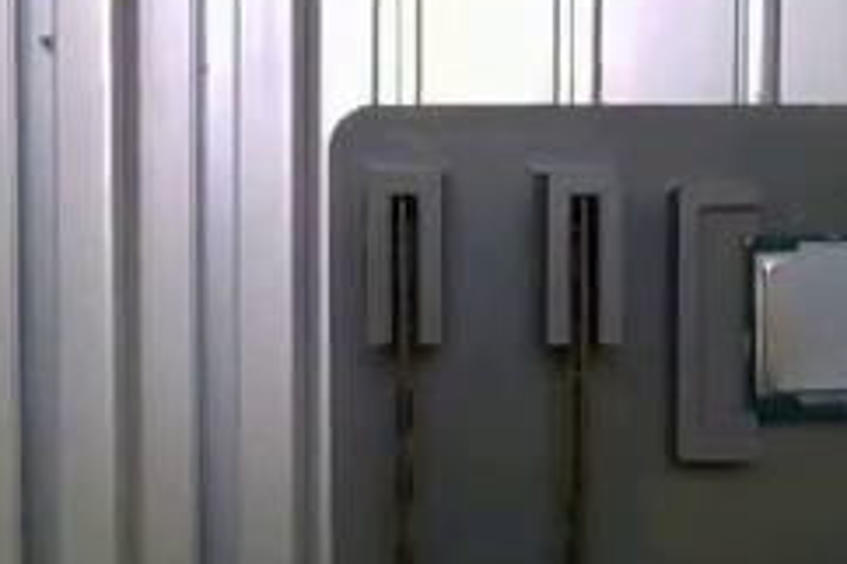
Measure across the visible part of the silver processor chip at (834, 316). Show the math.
True size: about 3.5 cm
Edge pixels: (834, 239), (834, 408)
Apparent size = 408 - 239 = 169 px
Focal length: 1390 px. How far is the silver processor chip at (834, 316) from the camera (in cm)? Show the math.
Depth = focal length * true size / apparent size = 1390 * 3.5 / 169 = 28.8 cm
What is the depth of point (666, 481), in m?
0.297
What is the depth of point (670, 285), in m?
0.292
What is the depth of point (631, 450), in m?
0.296
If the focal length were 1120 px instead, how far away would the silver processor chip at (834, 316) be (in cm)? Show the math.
Depth = focal length * true size / apparent size = 1120 * 3.5 / 169 = 23.2 cm
